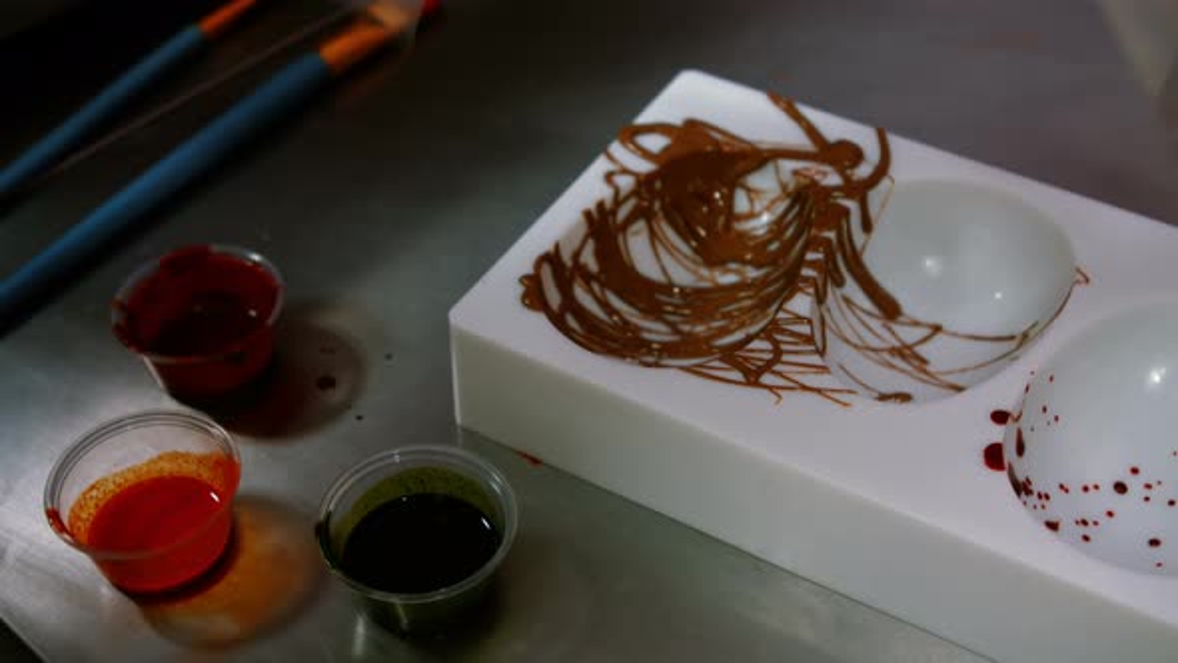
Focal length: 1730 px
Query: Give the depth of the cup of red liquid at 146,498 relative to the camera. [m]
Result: ~0.534m
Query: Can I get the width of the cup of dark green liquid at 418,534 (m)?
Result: ~0.059m
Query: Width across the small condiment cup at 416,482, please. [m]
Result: ~0.058m
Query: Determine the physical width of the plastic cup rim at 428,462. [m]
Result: ~0.061m
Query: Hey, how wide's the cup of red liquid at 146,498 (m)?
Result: ~0.061m
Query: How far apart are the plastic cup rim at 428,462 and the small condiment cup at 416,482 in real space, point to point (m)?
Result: ~0.007m
